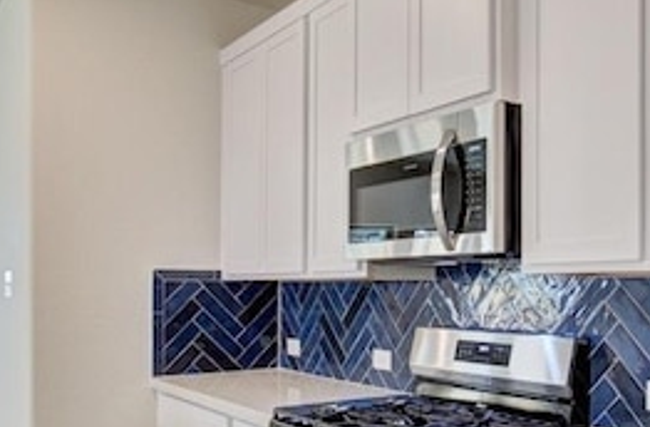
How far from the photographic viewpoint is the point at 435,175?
2.01 meters

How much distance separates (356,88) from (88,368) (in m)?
1.80

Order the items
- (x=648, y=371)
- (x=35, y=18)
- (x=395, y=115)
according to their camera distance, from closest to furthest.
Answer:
(x=648, y=371), (x=395, y=115), (x=35, y=18)

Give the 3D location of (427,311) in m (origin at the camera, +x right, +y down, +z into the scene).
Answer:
(0.40, 0.38, 2.69)

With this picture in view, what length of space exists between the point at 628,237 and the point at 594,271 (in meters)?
0.15

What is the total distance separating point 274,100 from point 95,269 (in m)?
1.09

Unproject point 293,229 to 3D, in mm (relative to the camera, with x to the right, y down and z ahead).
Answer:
(-106, 76, 2999)

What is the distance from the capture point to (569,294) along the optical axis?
81.3 inches

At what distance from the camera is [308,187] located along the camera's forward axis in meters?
2.91

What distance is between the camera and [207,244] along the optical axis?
3.68 m

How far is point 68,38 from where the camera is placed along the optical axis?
3.46 m

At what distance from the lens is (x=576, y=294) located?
6.69 feet

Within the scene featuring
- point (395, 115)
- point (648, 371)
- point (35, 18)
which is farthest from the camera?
point (35, 18)

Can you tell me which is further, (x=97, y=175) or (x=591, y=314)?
(x=97, y=175)

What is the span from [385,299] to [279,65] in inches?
42.3

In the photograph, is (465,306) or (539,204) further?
(465,306)

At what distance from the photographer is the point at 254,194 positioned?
3349 mm

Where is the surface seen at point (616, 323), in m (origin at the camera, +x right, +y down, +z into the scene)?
(0.82, 0.31, 1.90)

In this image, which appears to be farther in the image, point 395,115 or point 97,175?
point 97,175

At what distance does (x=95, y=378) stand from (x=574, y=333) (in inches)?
87.0

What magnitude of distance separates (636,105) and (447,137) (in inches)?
22.0

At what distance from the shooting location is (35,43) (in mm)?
3405

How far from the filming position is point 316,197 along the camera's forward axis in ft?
9.39
